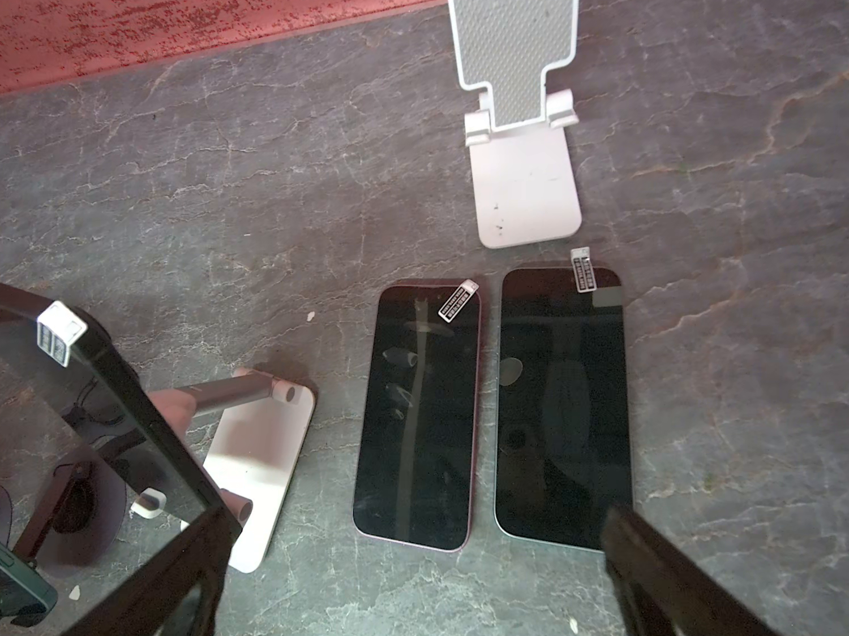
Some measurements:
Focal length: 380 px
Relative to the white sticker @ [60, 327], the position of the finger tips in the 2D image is lower.
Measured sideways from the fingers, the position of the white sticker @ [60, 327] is 0.099 m to the left.
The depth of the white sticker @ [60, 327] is 0.107 m.
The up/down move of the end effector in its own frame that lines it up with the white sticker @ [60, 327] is 0.037 m up.
